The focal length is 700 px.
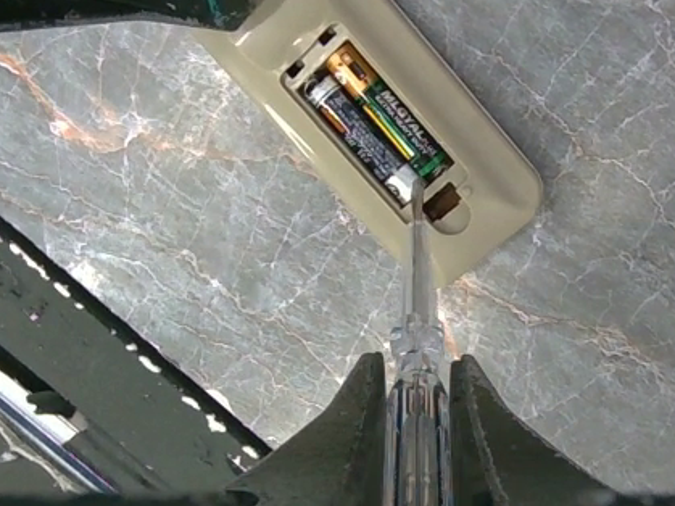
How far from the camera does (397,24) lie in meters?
0.195

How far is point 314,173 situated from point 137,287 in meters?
0.080

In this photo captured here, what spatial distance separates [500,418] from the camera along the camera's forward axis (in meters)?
0.103

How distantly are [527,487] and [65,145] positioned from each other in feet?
0.711

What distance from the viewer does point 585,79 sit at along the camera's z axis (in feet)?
0.653

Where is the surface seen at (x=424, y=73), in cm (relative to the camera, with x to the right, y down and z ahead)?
(2.5, -5.0, 19.5)

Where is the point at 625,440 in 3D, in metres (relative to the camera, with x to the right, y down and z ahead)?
(0.100, 0.065, 0.228)

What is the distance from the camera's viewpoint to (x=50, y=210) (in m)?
0.260

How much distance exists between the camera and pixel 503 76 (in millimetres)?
205

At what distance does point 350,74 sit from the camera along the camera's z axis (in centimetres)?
19.8

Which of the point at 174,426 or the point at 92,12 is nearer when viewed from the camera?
the point at 92,12

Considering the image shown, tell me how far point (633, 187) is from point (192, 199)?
14.4 centimetres

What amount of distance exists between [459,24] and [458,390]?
12.7 centimetres

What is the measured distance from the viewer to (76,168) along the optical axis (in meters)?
0.252

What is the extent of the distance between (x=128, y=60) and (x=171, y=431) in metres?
0.136

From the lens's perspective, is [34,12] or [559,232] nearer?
[34,12]

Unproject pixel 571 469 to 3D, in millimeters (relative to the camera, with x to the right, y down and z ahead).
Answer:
(29, 27, 82)

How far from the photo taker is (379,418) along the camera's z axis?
0.351 feet

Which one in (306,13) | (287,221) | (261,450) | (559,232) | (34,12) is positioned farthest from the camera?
(261,450)

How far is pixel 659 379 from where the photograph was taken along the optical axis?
21.8cm

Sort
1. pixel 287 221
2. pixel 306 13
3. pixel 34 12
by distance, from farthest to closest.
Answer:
pixel 287 221
pixel 306 13
pixel 34 12

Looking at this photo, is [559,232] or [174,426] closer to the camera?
[559,232]

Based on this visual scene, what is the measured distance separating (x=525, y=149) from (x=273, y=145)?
0.081 m
